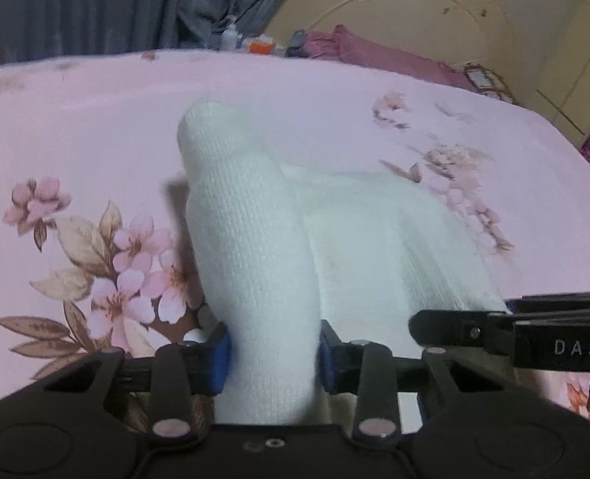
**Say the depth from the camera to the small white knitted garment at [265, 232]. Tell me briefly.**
14.1 centimetres or so.

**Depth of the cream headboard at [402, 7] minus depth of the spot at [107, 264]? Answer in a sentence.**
My estimate is 119.2 centimetres.

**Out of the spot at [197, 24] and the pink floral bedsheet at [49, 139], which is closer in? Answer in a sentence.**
The pink floral bedsheet at [49, 139] sits closer.

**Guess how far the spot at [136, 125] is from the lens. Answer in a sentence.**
The spot at [136, 125] sits about 26.9 centimetres away.

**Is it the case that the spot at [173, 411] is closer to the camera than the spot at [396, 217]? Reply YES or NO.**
YES

